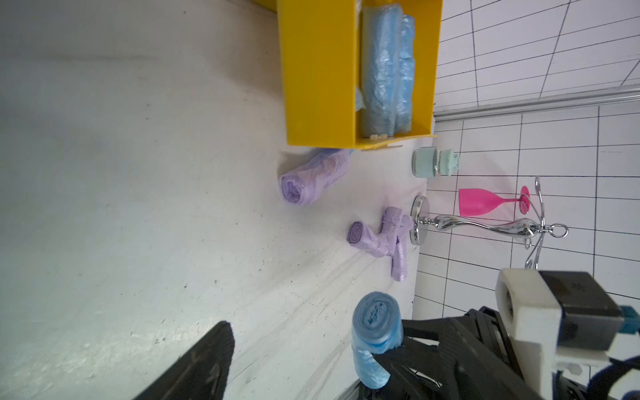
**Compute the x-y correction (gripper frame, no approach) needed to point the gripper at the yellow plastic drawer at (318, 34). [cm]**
0.7 cm to the left, 10.9 cm up

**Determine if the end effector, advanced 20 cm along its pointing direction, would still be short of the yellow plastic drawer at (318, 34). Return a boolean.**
false

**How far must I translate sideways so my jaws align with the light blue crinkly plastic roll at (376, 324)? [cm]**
3.5 cm to the right

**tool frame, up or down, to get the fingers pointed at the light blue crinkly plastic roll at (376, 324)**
down

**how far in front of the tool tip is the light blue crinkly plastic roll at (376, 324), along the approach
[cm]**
5.0 cm

